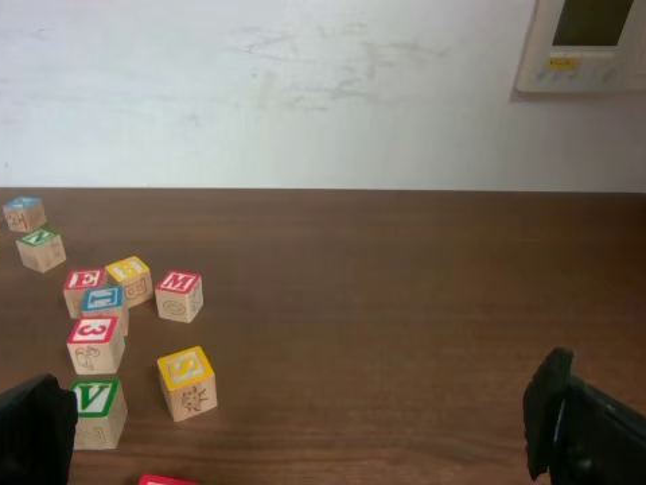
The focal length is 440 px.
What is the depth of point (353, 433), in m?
0.282
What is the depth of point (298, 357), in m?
0.340
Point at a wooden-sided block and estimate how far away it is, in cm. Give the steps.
Location: (102, 411)
Opposite edges: (99, 380), (99, 449)
Apparent span = 449 - 380 = 69 px
Actual span ≈ 4.1 cm
Depth = focal length * actual span / apparent span = 440 * 4.1 / 69 = 26.1 cm
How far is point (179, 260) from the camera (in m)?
0.460
